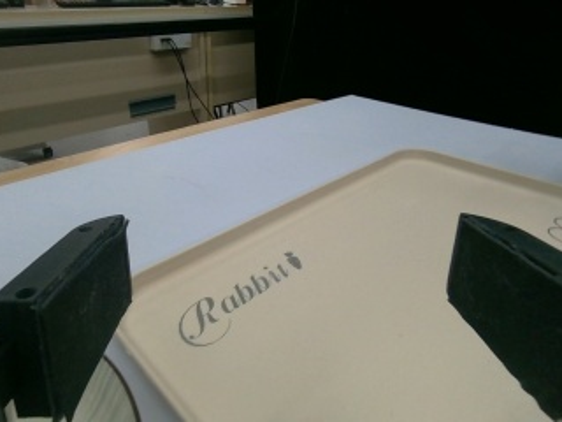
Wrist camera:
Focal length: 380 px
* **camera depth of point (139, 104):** 55.6 in.
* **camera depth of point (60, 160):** 17.5 in.
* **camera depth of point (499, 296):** 3.3 in.
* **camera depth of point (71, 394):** 2.6 in.
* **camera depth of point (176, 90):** 59.1 in.
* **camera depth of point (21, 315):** 2.2 in.
